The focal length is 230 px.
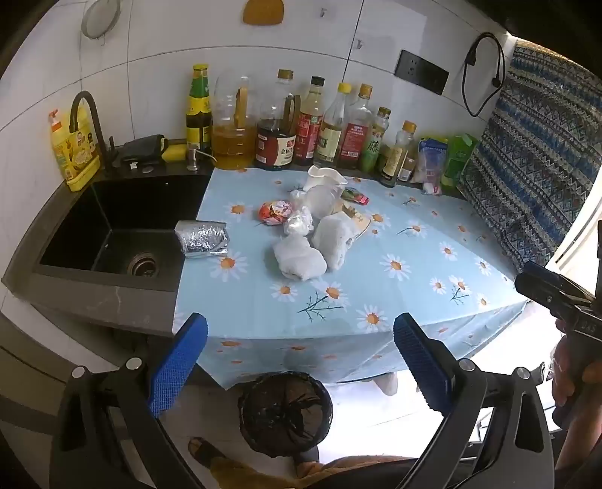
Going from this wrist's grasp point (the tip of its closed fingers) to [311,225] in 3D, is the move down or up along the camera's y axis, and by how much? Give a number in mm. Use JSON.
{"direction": "up", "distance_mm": 81}

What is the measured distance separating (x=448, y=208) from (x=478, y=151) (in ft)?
1.045

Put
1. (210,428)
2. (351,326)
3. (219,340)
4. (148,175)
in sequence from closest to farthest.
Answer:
(219,340) → (351,326) → (148,175) → (210,428)

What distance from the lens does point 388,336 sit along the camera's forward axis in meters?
0.355

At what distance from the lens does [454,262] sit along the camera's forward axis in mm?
464

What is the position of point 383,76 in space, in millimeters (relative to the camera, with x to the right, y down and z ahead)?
(221, -474, 470)

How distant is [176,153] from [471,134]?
968mm

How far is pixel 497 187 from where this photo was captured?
54.2 cm

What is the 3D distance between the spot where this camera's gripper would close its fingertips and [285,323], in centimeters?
19.8

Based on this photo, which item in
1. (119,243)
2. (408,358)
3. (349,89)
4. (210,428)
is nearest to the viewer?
(408,358)

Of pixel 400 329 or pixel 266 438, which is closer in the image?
pixel 400 329

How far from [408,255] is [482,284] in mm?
229

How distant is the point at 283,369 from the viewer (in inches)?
19.54

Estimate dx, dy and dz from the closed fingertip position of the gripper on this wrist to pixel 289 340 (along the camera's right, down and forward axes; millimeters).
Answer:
(-17, 89, 178)

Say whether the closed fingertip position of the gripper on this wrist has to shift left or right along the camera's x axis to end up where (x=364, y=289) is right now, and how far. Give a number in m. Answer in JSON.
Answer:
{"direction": "right", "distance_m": 0.104}

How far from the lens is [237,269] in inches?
14.16

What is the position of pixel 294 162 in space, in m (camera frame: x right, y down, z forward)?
(-0.022, -0.244, 0.603)

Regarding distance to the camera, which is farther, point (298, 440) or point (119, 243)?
point (119, 243)

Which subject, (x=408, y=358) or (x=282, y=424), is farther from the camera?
(x=282, y=424)

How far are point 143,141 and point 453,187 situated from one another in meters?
1.058

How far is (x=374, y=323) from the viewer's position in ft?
1.099

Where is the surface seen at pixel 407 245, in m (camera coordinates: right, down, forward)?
(0.228, -0.013, 0.467)

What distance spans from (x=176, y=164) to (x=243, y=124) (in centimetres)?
22.3

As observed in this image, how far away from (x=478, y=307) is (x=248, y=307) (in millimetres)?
465

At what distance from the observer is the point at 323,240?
38.4cm

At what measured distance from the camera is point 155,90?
1.380ft

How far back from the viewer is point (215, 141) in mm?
490
